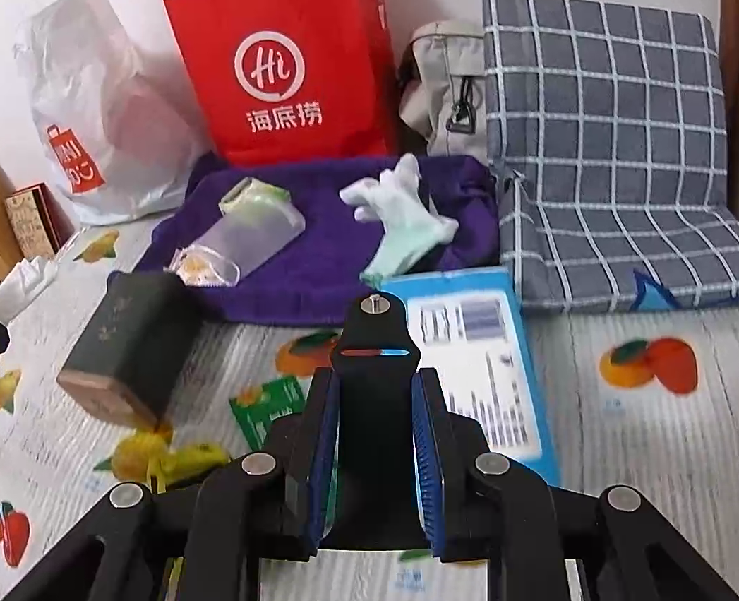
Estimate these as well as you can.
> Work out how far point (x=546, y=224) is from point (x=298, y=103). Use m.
about 0.299 m
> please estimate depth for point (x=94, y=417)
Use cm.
about 31.5 cm
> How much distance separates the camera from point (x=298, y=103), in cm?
about 45.2 cm
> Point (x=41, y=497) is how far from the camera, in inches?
about 10.4 in
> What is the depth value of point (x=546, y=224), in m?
about 0.360 m
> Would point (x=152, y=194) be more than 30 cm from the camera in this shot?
yes
